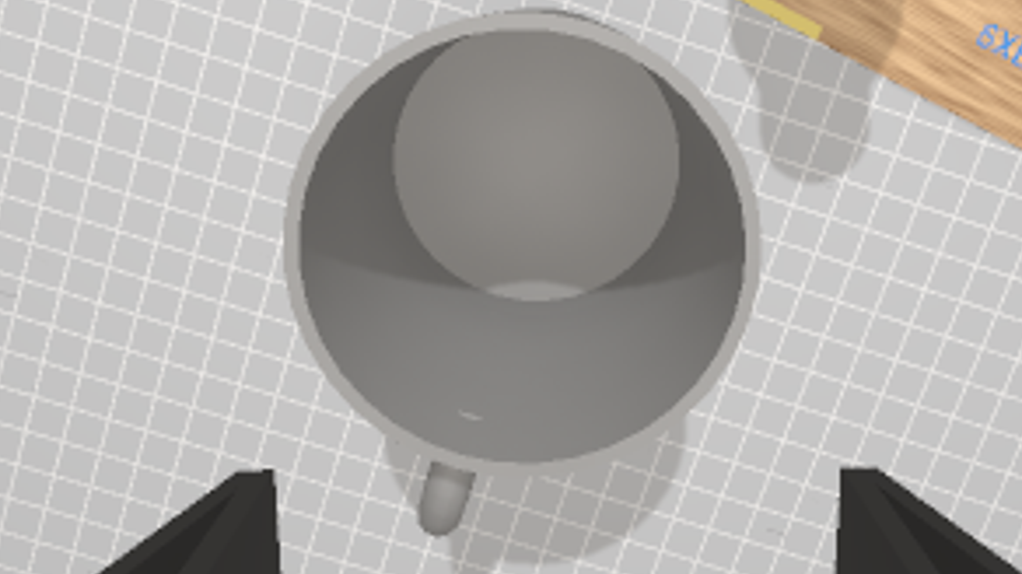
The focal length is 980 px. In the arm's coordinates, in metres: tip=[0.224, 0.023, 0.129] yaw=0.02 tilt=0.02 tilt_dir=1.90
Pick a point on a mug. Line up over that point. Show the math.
Mug: at (519, 250)
Spot straight below the gripper: (560, 224)
Offset right in the picture ≈ -0.011 m
Offset up in the picture ≈ -0.008 m
Picture right, in the arm's axes = (cos(yaw), sin(yaw)) = (cos(0.02), sin(0.02)) = (1.000, 0.020)
Picture up, in the arm's axes = (-sin(yaw), cos(yaw)) = (-0.020, 1.000)
Move = offset right * picture right + offset up * picture up = -0.011 * (1.000, 0.020) + (-0.008) * (-0.020, 1.000) = (-0.011, -0.008) m
Target = tip + move = (0.224, 0.023) + (-0.011, -0.008) = (0.213, 0.015) m
Distance to move = sqrt((-0.011)^2 + (-0.008)^2) = 0.014 m
Lined up already (within 0.02 m)? 0.014 < 0.02, so yes
